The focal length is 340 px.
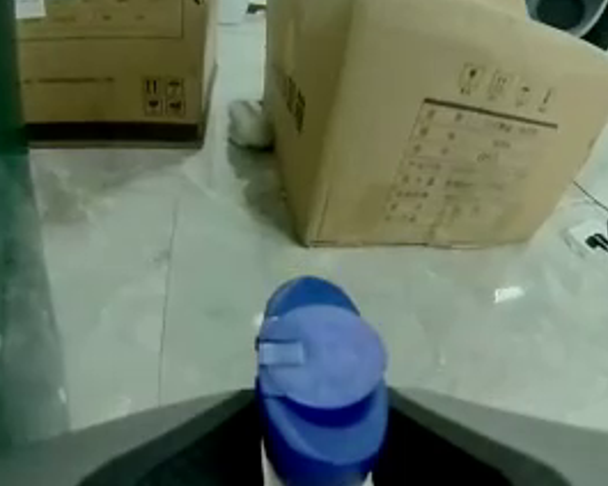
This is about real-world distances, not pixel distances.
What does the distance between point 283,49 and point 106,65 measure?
37.0cm

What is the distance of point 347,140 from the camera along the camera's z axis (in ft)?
1.505

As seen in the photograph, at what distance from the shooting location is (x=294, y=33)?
53.8cm

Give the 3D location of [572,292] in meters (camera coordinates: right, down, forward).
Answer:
(0.576, 0.114, 0.635)

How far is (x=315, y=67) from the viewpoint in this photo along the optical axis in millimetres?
458

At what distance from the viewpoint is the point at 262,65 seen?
1.386m

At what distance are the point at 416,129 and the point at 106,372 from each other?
522 millimetres

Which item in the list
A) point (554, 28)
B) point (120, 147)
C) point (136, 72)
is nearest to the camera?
point (554, 28)

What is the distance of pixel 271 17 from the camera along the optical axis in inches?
29.97

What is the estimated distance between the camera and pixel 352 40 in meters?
0.361

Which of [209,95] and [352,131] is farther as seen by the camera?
[209,95]

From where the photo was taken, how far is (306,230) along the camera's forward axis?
579 millimetres

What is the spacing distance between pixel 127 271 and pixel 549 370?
0.701 metres

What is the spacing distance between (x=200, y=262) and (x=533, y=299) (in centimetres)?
62.2

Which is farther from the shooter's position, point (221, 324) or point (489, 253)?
point (489, 253)

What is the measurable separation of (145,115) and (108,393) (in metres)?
0.587

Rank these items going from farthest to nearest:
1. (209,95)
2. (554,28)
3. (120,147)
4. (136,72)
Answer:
1. (209,95)
2. (120,147)
3. (136,72)
4. (554,28)

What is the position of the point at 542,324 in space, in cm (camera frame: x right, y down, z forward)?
(43.9, 15.6, 56.1)

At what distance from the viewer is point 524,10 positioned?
0.622 meters

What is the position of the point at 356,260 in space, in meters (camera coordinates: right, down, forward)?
(0.093, 0.031, 0.608)

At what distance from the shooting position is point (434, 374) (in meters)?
0.466

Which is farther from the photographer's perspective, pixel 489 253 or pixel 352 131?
pixel 489 253

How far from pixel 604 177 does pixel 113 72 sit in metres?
1.792
